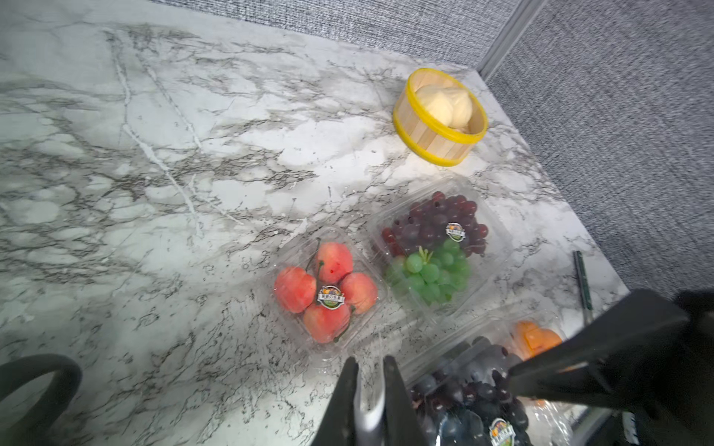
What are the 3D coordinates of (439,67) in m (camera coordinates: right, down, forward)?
(0.183, -0.369, 0.613)

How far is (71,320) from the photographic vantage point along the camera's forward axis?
0.189 meters

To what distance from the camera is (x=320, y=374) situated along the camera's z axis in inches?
9.21

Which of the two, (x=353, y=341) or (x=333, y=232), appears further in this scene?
(x=333, y=232)

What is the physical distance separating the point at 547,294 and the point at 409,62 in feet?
1.695

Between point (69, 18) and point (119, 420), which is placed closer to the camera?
point (119, 420)

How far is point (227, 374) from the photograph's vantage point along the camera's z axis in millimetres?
209

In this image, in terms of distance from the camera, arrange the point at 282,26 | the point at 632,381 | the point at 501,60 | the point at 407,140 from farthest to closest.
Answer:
the point at 501,60 > the point at 282,26 > the point at 407,140 > the point at 632,381

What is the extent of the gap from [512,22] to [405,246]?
0.706 m

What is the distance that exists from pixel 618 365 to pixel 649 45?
0.650m

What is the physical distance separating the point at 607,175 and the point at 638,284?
228 mm

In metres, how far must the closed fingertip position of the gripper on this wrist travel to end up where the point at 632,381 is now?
0.142

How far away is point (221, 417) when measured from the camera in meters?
0.196

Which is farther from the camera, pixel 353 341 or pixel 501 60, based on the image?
pixel 501 60

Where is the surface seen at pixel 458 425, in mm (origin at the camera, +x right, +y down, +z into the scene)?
(74, 148, 199)

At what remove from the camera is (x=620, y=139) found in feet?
1.699

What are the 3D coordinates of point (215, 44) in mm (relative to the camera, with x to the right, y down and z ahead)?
(-220, -251, 365)

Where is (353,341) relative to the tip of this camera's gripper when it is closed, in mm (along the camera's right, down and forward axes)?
(-12, 61, 163)

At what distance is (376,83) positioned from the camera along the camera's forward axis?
0.478m

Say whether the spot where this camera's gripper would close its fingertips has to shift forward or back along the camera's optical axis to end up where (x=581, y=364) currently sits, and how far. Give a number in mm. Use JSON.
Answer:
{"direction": "forward", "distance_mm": 39}

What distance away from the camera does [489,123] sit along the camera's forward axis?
0.577m

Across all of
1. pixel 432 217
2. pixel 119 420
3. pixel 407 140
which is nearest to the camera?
pixel 119 420

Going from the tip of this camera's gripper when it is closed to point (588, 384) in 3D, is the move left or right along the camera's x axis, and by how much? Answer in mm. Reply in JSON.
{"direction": "right", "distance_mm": 121}

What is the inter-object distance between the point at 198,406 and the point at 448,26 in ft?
2.497

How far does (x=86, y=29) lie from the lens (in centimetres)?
29.9

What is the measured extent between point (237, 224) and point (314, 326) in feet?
0.437

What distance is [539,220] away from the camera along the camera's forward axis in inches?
18.76
